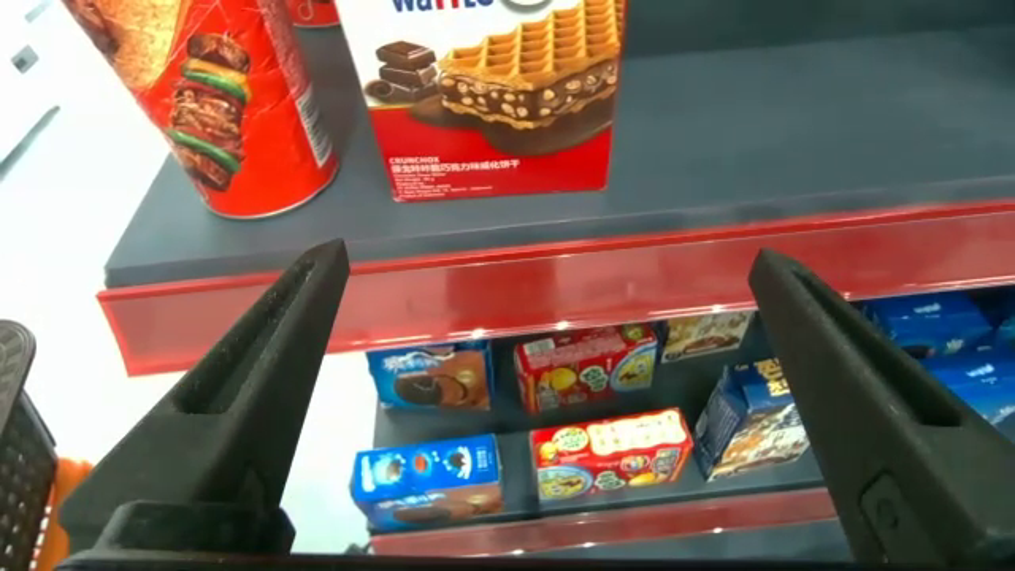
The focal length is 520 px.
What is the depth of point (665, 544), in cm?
53.3
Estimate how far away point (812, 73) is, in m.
0.282
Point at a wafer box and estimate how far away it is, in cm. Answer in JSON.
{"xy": [487, 72], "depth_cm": 18.0}
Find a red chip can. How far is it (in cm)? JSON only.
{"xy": [202, 54], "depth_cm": 17.7}
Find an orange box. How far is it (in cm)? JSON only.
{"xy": [608, 454], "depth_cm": 46.4}
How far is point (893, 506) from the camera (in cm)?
7.8
